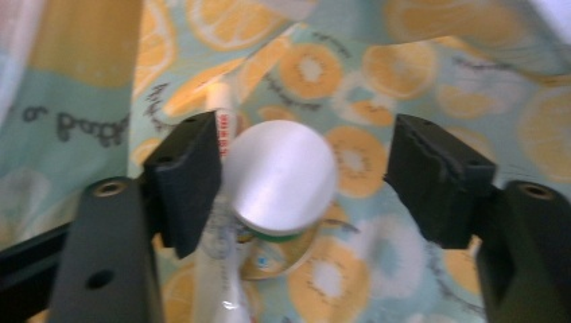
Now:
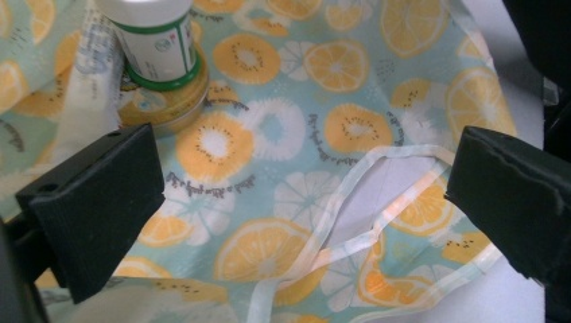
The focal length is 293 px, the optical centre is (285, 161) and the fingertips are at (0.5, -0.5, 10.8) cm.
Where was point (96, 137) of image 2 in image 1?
out of view
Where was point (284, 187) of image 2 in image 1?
out of view
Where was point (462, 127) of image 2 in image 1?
out of view
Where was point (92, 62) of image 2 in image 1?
[219, 244]
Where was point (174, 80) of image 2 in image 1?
[292, 230]
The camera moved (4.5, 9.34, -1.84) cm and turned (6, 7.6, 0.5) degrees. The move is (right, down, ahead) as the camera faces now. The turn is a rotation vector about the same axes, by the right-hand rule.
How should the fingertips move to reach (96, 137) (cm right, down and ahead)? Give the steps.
Same point in image 1: out of view, so can't triangulate
Depth ≈ 12.4 cm
Right of the camera = (x - centre x) * depth / focal length = (96 - 285) * 12.4 / 293 = -8.0 cm
Down from the camera = (y - centre y) * depth / focal length = (137 - 161) * 12.4 / 293 = -1.0 cm
From the fingertips = (right, down, depth) - fingertips = (-8.0, -1.0, 12.4) - (0.5, -0.5, 10.8) = (-8.5, -0.5, 1.6) cm
Would closing now pinch that exact spot? no
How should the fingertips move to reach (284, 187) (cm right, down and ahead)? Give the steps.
Same point in image 1: out of view, so can't triangulate
Depth ≈ 17.0 cm
Right of the camera = (x - centre x) * depth / focal length = (284 - 285) * 17.0 / 293 = -0.1 cm
Down from the camera = (y - centre y) * depth / focal length = (187 - 161) * 17.0 / 293 = 1.5 cm
From the fingertips = (right, down, depth) - fingertips = (-0.1, 1.5, 17.0) - (0.5, -0.5, 10.8) = (-0.6, 2.0, 6.2) cm
Would closing now pinch that exact spot? no
